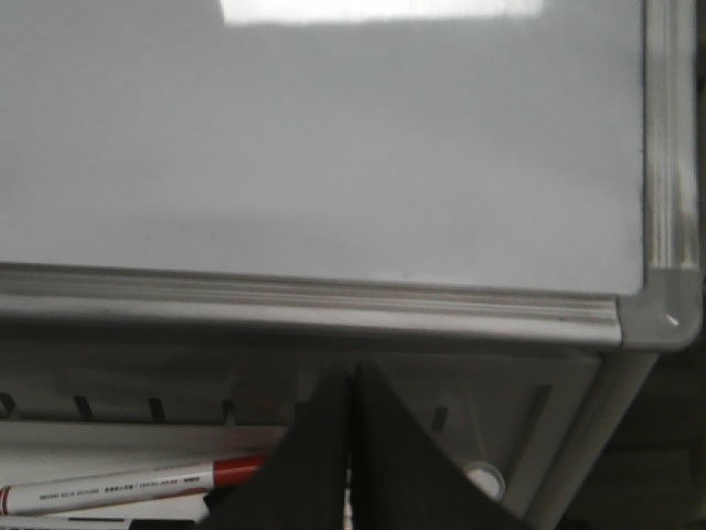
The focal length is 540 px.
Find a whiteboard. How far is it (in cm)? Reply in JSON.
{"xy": [459, 148], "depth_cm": 20.1}
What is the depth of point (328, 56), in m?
0.20
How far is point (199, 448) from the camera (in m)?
0.31
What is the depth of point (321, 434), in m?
0.08
